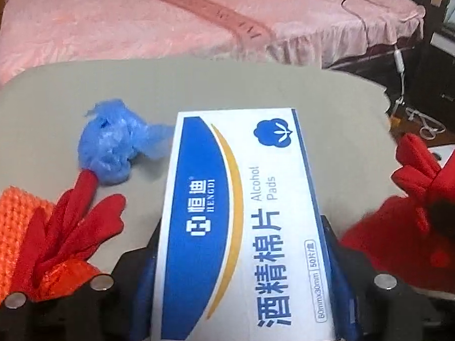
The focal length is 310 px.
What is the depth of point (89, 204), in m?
0.220
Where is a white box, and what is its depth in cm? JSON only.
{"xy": [241, 262], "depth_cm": 8.8}
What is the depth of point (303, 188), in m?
0.107
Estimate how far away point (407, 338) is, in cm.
5.1
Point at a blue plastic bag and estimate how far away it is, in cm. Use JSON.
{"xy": [117, 134], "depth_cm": 24.6}
